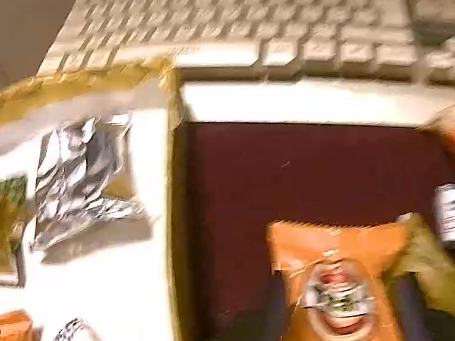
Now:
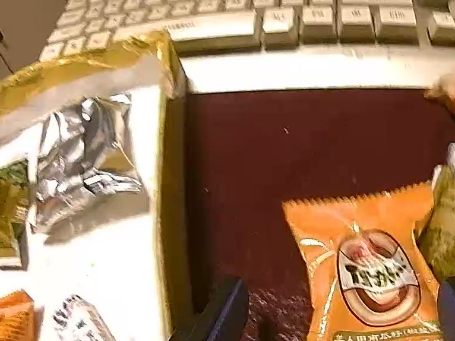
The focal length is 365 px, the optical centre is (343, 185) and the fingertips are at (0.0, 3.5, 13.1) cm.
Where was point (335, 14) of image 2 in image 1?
[335, 49]
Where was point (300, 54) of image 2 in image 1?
[299, 87]
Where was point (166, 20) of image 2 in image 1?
[169, 43]
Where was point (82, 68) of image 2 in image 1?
[84, 86]
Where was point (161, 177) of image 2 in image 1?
[170, 210]
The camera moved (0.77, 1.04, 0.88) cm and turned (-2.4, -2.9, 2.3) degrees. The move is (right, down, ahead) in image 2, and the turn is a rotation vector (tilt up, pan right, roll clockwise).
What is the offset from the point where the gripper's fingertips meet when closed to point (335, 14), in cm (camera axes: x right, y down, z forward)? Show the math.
Same point in image 1: (335, 49)
Lens distortion: too large to triangulate
Depth by eye ≈ 21.2 cm
Right of the camera ≈ -0.5 cm
Down from the camera ≈ -10.8 cm
Offset = (right, down, depth) - fingertips = (-0.5, -10.8, 21.2) - (0.0, 3.5, 13.1) = (-0.5, -14.3, 8.1) cm
Between the fingers? no
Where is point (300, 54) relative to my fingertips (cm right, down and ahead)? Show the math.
Same point in image 1: (299, 87)
Lens distortion: too large to triangulate
Depth by eye ≈ 21.6 cm
Right of the camera ≈ -2.7 cm
Down from the camera ≈ -8.1 cm
Offset = (right, down, depth) - fingertips = (-2.7, -8.1, 21.6) - (0.0, 3.5, 13.1) = (-2.7, -11.6, 8.5) cm
Between the fingers? no
